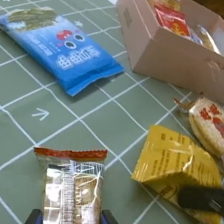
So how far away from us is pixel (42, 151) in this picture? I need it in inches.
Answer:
7.2
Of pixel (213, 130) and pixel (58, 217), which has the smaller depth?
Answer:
pixel (58, 217)
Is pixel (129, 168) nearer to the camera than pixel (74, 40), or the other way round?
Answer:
pixel (129, 168)
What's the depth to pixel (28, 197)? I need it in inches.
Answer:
6.7
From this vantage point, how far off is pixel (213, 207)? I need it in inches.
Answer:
5.7
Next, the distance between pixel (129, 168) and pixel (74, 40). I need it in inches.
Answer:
6.3
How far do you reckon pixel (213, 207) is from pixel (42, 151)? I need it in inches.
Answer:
4.9
